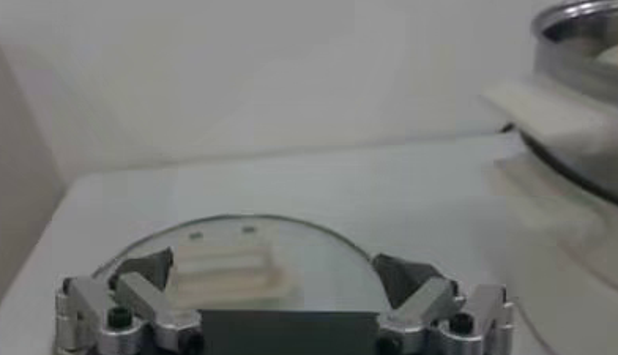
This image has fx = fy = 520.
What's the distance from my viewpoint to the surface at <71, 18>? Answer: Roughly 582 mm.
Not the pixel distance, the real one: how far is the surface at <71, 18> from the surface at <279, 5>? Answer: Roughly 250 mm.
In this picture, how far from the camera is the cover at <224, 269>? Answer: Roughly 424 mm.
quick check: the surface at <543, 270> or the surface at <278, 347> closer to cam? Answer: The surface at <278, 347>.
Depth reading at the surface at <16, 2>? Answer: Roughly 564 mm.
